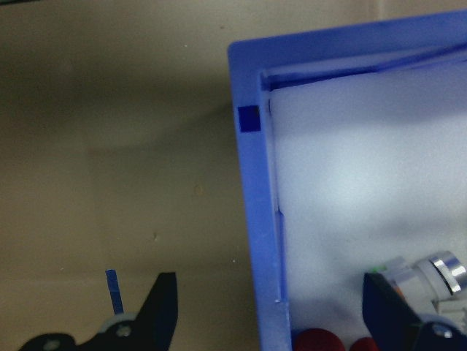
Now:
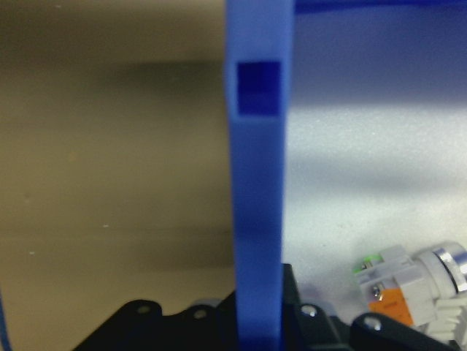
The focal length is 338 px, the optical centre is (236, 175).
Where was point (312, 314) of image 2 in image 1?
moved
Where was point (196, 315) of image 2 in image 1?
on the gripper
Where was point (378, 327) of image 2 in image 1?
on the gripper
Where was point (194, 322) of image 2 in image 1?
on the gripper
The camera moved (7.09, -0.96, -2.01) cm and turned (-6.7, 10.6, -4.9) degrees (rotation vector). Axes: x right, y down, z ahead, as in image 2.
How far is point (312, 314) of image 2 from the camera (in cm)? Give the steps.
Match in image 1: it moved, so can't triangulate
Estimated depth ≈ 11.1 cm
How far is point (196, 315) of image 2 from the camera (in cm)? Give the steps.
Match in image 1: it moves with the camera, so can't triangulate
Estimated depth ≈ 11.0 cm
